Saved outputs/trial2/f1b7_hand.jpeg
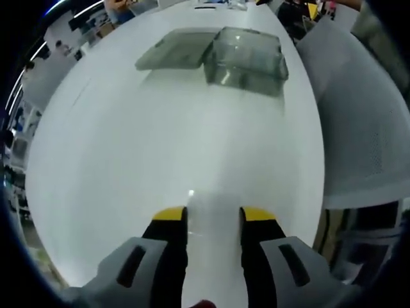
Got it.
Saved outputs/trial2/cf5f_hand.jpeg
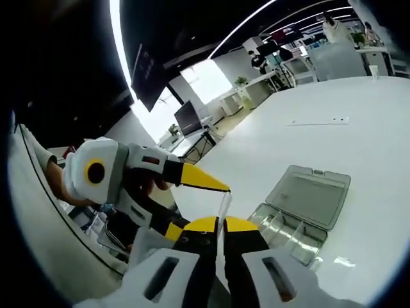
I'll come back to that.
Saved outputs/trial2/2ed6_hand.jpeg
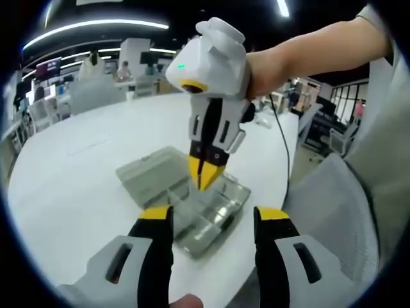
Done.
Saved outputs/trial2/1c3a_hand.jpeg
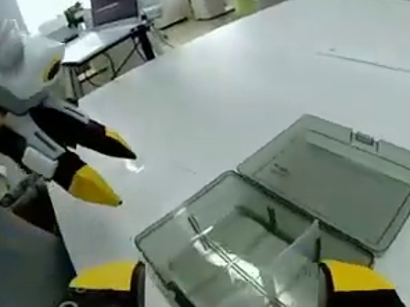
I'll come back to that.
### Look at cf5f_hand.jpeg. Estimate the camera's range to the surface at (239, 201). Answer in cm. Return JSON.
{"answer_cm": 37.6}

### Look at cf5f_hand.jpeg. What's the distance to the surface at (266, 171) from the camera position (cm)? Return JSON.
{"answer_cm": 40.8}

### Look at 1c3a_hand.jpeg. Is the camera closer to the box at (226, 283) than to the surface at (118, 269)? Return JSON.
{"answer": false}

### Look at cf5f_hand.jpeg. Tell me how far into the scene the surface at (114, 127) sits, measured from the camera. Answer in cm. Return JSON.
{"answer_cm": 341.6}

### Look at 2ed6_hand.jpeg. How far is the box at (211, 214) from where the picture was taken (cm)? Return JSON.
{"answer_cm": 23.8}

